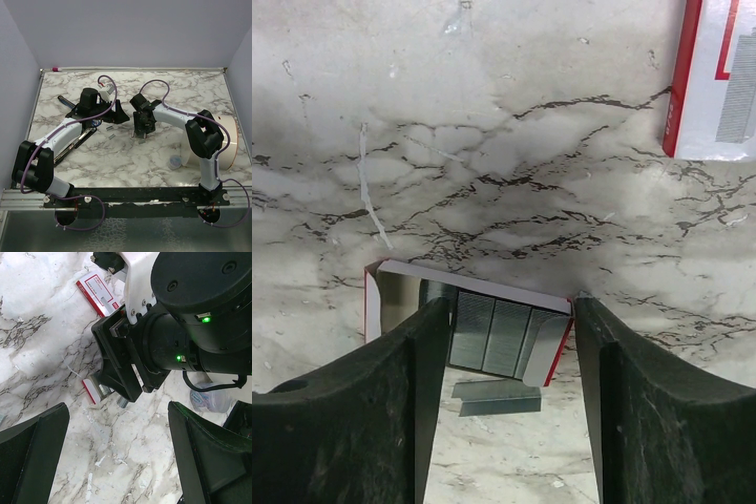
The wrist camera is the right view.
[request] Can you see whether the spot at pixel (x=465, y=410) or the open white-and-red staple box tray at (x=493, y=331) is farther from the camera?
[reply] spot at pixel (x=465, y=410)
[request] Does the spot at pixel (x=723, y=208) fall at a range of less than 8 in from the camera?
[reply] Yes
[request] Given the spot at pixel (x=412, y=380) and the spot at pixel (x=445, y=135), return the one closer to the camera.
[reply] spot at pixel (x=412, y=380)
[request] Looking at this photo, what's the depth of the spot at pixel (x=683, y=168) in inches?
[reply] 4.6
